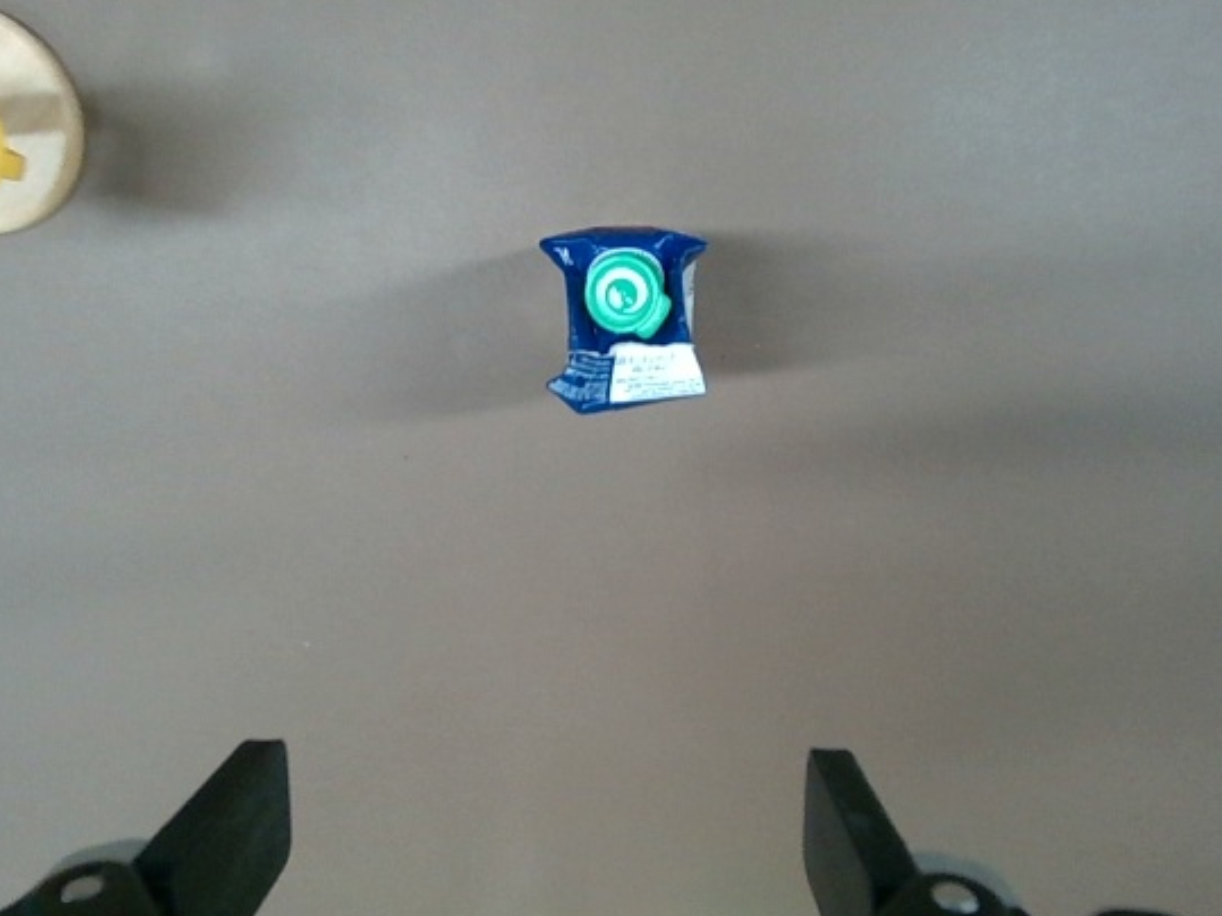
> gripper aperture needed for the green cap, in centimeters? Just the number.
3.1
